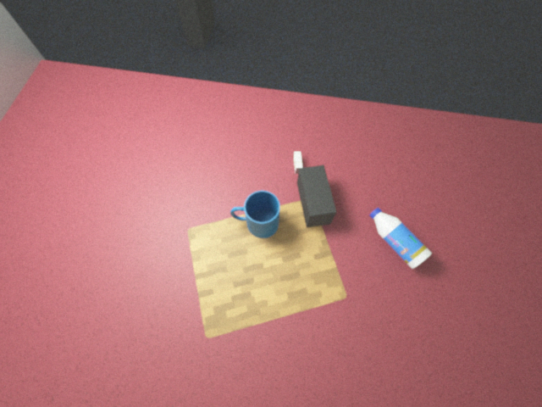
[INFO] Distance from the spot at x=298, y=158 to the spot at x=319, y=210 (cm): 19
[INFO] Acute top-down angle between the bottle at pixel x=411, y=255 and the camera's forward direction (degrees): 37
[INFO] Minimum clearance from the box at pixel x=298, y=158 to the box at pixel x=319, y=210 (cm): 3
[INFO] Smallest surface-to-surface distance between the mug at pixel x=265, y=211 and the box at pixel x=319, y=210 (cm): 7
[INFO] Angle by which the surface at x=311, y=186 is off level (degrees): 0
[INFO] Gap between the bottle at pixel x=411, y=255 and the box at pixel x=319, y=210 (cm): 10
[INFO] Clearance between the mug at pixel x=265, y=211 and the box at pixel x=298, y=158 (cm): 13
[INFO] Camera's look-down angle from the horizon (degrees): 65
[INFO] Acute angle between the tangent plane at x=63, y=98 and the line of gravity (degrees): 90
